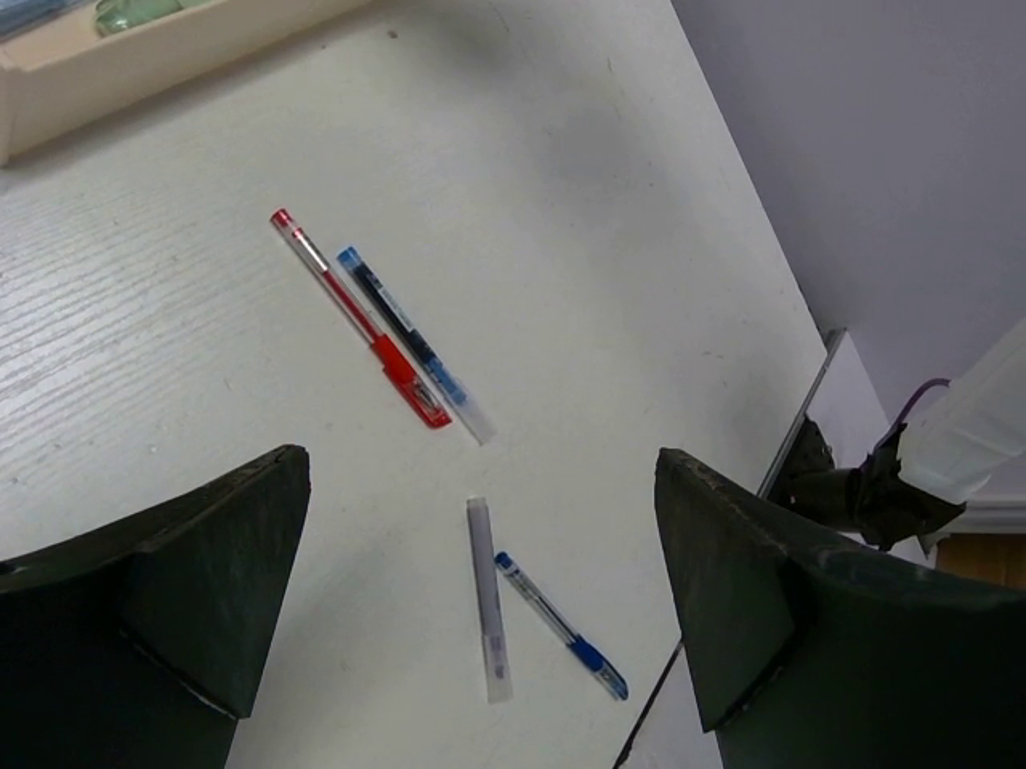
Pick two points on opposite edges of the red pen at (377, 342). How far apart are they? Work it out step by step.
Actual size ~ 14.8 cm
Endpoints: (277, 210), (441, 426)
Size in the image = sqrt((441 - 277)**2 + (426 - 210)**2) = 271 px
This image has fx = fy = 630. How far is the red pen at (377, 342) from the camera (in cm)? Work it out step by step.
Distance from the camera = focal length * actual size / size in the image = 630 * 14.8 / 271 = 34.4 cm
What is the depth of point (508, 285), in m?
0.43
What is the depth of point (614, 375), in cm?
49.0
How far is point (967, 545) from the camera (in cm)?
89.0
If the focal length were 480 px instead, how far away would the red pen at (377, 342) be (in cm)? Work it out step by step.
Distance from the camera = focal length * actual size / size in the image = 480 * 14.8 / 271 = 26.2 cm
